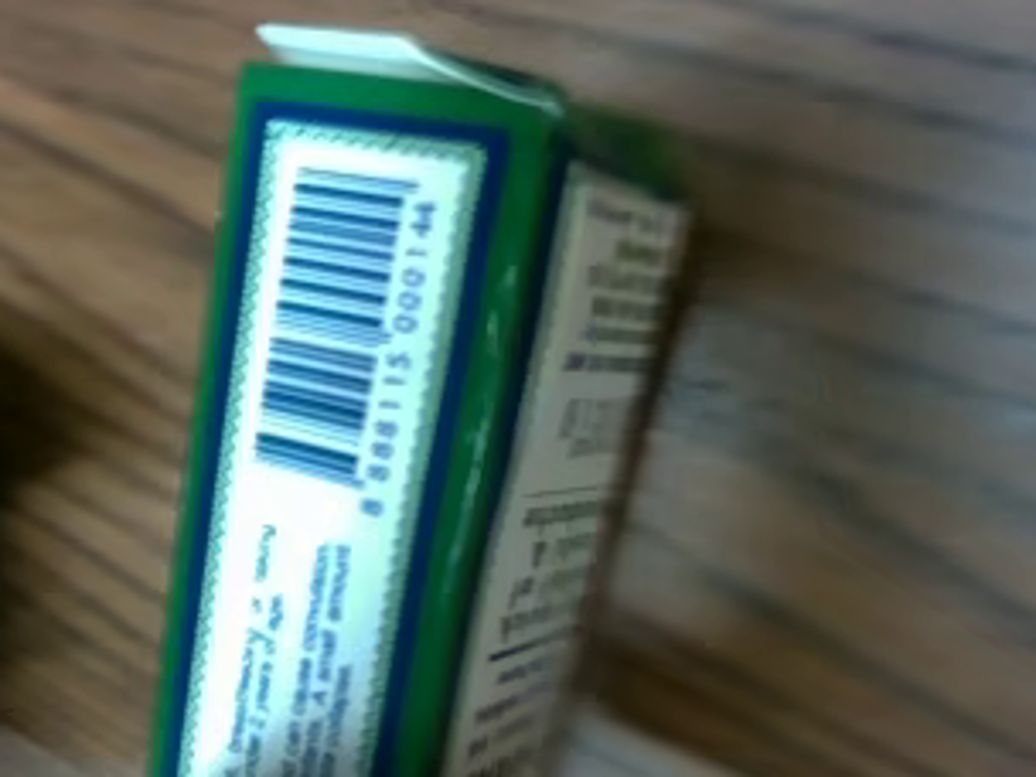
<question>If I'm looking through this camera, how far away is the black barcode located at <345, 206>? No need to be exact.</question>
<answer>8 cm.</answer>
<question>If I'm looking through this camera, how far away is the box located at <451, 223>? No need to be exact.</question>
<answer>8 cm.</answer>
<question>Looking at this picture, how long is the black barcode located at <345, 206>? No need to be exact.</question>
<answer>2 cm.</answer>
